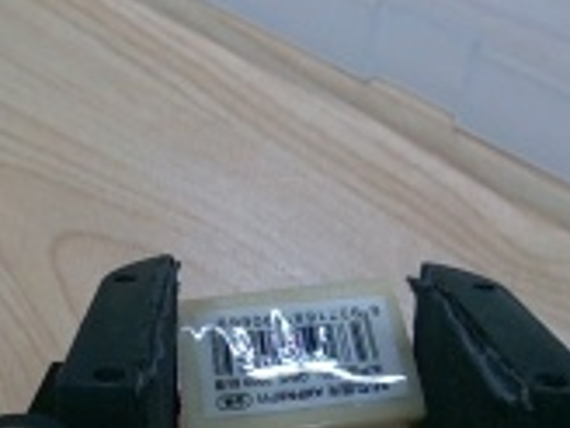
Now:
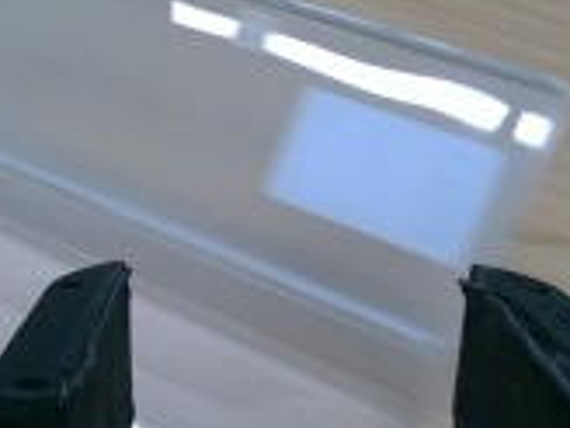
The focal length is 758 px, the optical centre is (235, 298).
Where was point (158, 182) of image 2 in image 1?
out of view
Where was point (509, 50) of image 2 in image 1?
out of view
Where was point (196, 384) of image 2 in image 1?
out of view
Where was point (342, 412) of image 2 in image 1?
out of view
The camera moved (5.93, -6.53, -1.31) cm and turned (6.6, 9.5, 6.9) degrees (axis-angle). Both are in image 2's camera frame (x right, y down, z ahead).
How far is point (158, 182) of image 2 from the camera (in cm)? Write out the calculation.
In image 1: out of view, so can't triangulate
Estimated depth ≈ 23.6 cm
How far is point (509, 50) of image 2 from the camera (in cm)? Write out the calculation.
In image 1: out of view, so can't triangulate
Estimated depth ≈ 30.7 cm
